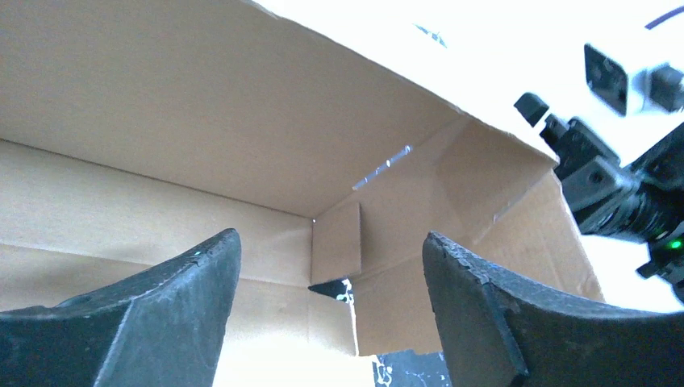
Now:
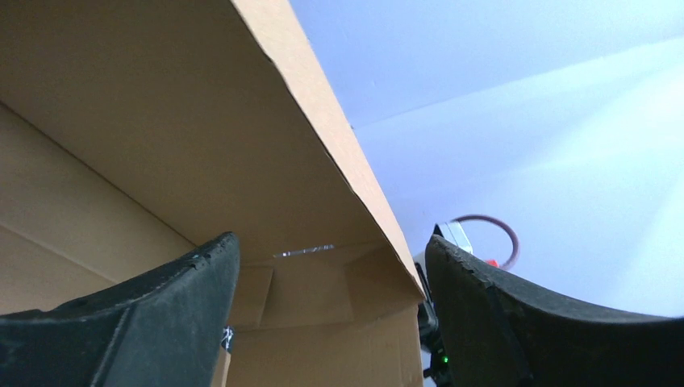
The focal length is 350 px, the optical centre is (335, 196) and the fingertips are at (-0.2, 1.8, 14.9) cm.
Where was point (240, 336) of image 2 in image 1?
[358, 287]
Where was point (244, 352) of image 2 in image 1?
[366, 304]
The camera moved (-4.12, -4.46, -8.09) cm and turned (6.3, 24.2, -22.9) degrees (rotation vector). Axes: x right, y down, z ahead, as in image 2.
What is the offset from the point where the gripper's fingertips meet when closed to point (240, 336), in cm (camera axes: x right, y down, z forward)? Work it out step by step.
In image 1: (358, 287)
Lens distortion: small
With the camera's turn undone = (358, 287) rotated by (-6.3, -24.2, 22.9) degrees = (154, 309)
Shift in x = 154 - 240 = -86 px
Pixels from centre = 154 - 335 = -181 px
Depth = (focal length · move right - pixels from centre · move ahead) / shift = (350 · (-4.12) - (-181) · (-8.09)) / (-86) = (-1442 - 1464.29) / (-86) = -2906.29 / (-86) = 33.8 cm
Right of the camera = (x - centre x) · depth / focal length = (240 - 335) · 33.8 / 350 = -9.2 cm
Down from the camera = (y - centre y) · depth / focal length = (336 - 196) · 33.8 / 350 = 13.5 cm
From the fingertips = (right, down, depth) - fingertips = (-9.2, 13.5, 33.8) - (-0.2, 1.8, 14.9) = (-9.0, 11.7, 18.9) cm
Between the fingers? no
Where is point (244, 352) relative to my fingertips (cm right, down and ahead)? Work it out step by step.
In image 1: (366, 304)
Lens distortion: small
With the camera's turn undone = (366, 304) rotated by (-6.3, -24.2, 22.9) degrees = (155, 331)
Shift in x = 155 - 244 = -89 px
Pixels from centre = 155 - 335 = -180 px
Depth = (focal length · move right - pixels from centre · move ahead) / shift = (350 · (-4.12) - (-180) · (-8.09)) / (-89) = (-1442 - 1456.2) / (-89) = -2898.2 / (-89) = 32.6 cm
Right of the camera ≈ -8.5 cm
Down from the camera ≈ 14.7 cm
From the fingertips = (right, down, depth) - fingertips = (-8.5, 14.7, 32.6) - (-0.2, 1.8, 14.9) = (-8.3, 12.9, 17.7) cm
Between the fingers? no
